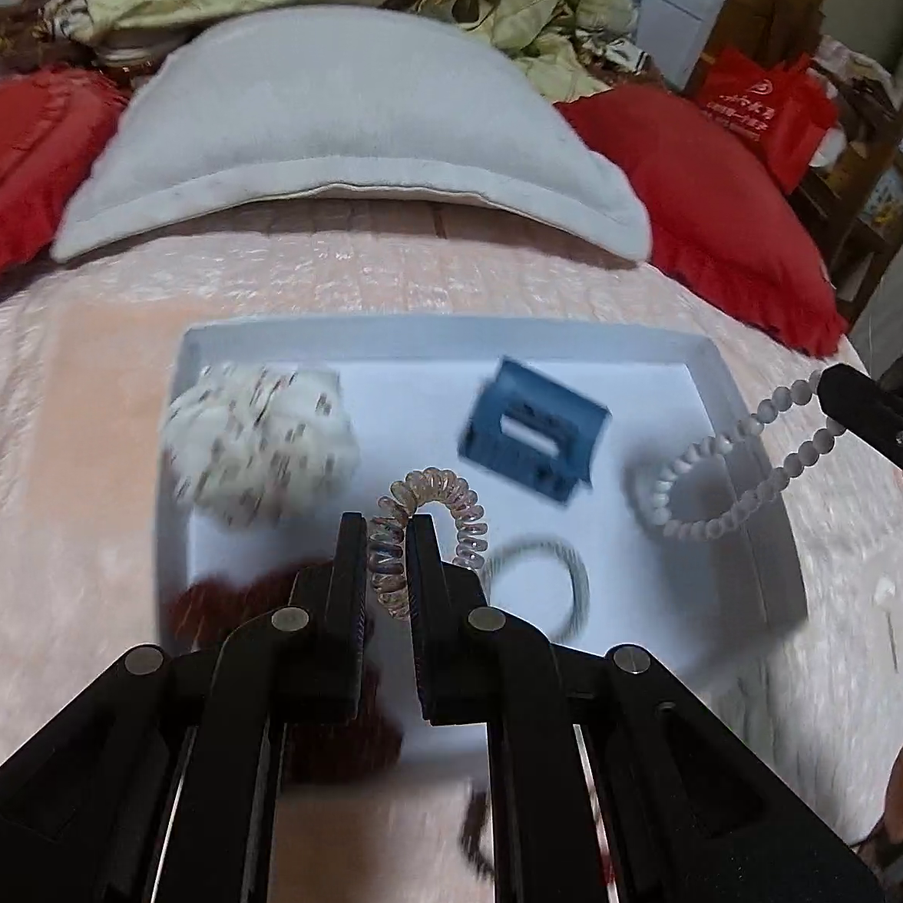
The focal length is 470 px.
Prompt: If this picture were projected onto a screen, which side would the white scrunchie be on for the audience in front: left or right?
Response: left

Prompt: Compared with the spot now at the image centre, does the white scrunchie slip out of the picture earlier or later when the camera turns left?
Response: later

